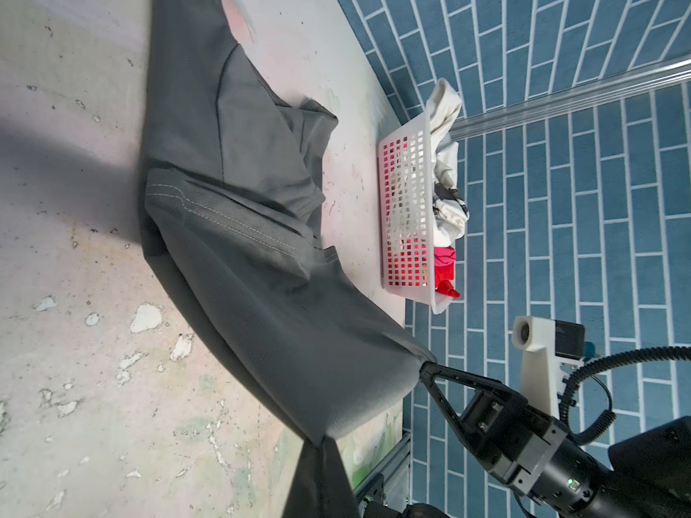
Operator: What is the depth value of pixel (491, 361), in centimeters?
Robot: 70.4cm
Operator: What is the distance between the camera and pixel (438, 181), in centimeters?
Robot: 68.1cm
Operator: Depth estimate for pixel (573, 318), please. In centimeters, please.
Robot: 65.4cm
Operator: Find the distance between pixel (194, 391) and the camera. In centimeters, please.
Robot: 21.6cm
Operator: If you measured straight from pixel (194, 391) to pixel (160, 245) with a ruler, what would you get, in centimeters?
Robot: 11.2cm
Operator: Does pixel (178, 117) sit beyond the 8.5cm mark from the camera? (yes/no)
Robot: Yes
